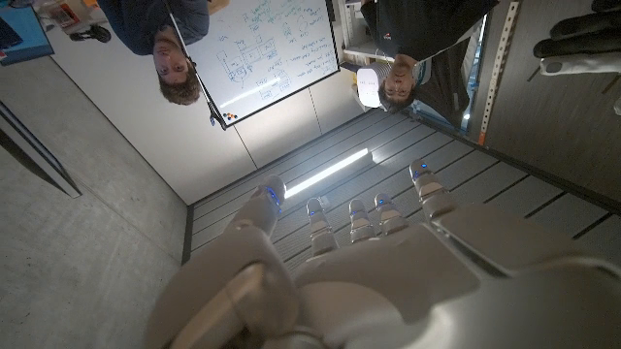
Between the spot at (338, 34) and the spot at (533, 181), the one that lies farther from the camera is the spot at (338, 34).
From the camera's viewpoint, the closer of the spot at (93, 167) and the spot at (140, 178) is the spot at (93, 167).
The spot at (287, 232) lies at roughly 1.81 metres from the camera.
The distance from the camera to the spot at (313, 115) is 2.50 metres.
